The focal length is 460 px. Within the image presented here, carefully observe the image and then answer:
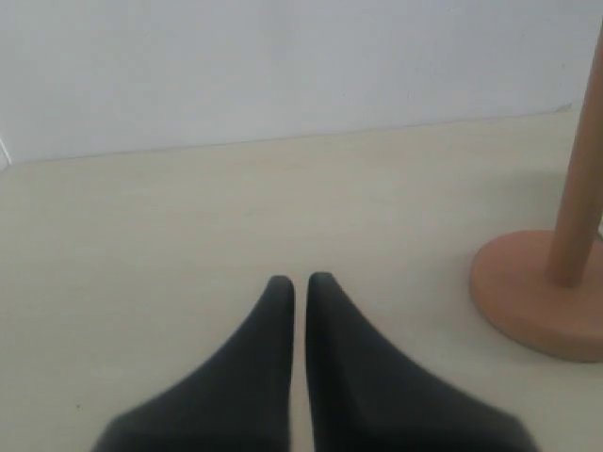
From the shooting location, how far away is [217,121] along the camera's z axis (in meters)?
0.662

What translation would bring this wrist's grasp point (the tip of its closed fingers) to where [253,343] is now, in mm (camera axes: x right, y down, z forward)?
(-10, -8, -39)

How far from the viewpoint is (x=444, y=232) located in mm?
440

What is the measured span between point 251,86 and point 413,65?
219 mm

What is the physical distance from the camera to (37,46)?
606 mm

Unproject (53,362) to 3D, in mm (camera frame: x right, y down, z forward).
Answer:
(-185, 118, 351)

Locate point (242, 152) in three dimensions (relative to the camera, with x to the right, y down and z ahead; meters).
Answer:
(-0.080, -0.074, 0.647)

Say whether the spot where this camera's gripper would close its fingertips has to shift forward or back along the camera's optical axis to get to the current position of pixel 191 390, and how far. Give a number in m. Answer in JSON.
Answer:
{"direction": "back", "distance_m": 0.055}

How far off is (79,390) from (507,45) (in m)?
0.607

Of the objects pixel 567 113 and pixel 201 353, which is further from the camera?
pixel 567 113

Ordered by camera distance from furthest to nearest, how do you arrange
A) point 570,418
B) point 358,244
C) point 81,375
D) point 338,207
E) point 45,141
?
1. point 45,141
2. point 338,207
3. point 358,244
4. point 81,375
5. point 570,418

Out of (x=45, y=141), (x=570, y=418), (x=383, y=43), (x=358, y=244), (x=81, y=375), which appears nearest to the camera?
(x=570, y=418)

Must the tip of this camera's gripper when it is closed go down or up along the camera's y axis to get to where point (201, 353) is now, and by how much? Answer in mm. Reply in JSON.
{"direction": "down", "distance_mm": 77}

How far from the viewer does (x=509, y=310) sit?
12.84 inches

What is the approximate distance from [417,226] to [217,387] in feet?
1.338

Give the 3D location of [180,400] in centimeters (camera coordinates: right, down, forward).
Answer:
(-1.6, 2.5, 6.1)

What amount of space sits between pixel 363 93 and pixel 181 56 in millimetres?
248

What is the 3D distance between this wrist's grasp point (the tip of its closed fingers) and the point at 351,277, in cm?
28.3

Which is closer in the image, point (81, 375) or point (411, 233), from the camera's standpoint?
point (81, 375)

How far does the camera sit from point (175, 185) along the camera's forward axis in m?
0.578

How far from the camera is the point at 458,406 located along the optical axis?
0.199ft

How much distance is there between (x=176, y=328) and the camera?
36.8 centimetres

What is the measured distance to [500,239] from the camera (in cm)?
39.5

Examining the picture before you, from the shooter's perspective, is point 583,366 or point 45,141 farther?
point 45,141

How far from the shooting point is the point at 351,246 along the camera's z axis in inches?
17.14

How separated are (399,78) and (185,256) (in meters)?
0.376

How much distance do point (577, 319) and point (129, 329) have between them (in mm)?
326
